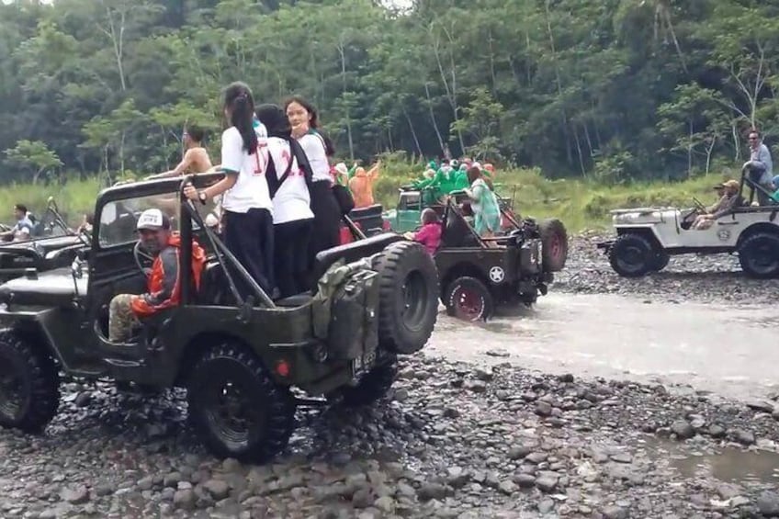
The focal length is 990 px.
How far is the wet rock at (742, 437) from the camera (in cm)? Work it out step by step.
Edges: (730, 435), (755, 439)
Actual span ≈ 18.2 cm
Span in the image = √((755 - 730)² + (439 - 435)²) = 25 px
Distance from the camera = focal length · actual span / span in the image = 990 · 18.2 / 25 = 720.7 cm
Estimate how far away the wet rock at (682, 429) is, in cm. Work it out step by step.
Edges: (670, 429), (694, 429)
Actual span ≈ 17.5 cm
Span in the image = 694 - 670 = 24 px
Distance from the camera = focal length · actual span / span in the image = 990 · 17.5 / 24 = 721.9 cm
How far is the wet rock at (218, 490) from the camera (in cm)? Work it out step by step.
Edges: (202, 487), (230, 487)
Actual span ≈ 16.2 cm
Span in the image = 230 - 202 = 28 px
Distance from the camera = focal length · actual span / span in the image = 990 · 16.2 / 28 = 572.8 cm
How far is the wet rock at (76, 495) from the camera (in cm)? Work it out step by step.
Edges: (60, 496), (89, 493)
Actual span ≈ 17.7 cm
Span in the image = √((89 - 60)² + (496 - 493)²) = 29 px
Distance from the camera = focal length · actual span / span in the image = 990 · 17.7 / 29 = 604.2 cm
